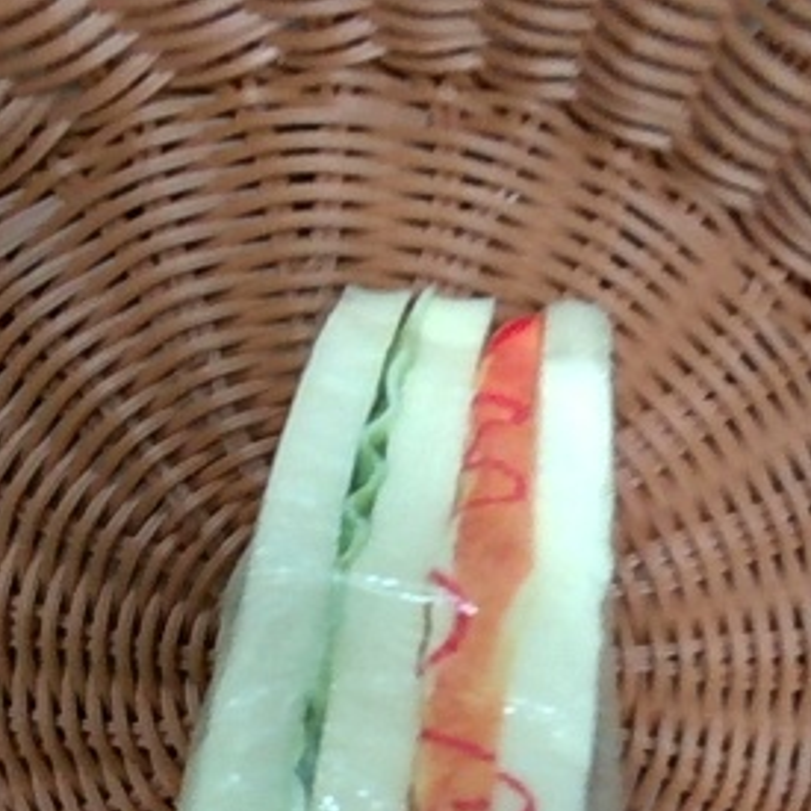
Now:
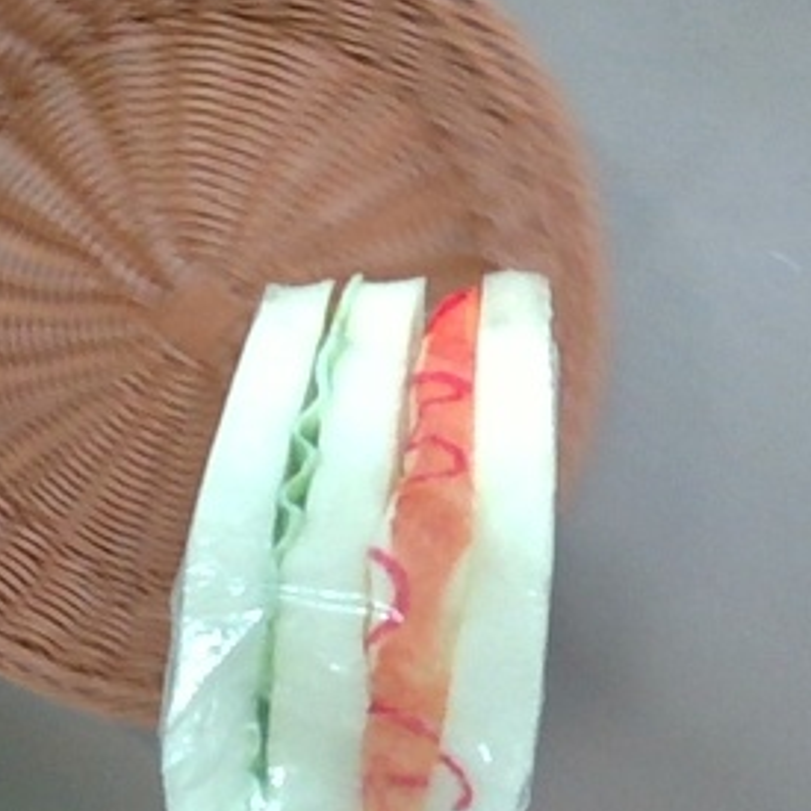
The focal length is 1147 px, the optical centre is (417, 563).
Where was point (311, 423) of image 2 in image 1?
moved
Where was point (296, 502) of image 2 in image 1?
moved
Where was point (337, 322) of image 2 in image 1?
moved
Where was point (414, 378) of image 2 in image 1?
moved
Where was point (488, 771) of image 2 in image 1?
moved
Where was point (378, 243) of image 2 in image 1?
[724, 626]
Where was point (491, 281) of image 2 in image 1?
moved
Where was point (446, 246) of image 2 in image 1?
out of view
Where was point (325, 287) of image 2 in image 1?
moved
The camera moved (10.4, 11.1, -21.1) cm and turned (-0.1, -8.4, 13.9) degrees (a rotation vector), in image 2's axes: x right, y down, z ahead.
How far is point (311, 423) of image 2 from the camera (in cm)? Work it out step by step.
Match in image 1: it moved, so can't triangulate
Depth by eye ≈ 16.8 cm
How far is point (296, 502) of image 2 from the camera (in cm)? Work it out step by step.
Match in image 1: it moved, so can't triangulate
Depth by eye ≈ 15.9 cm
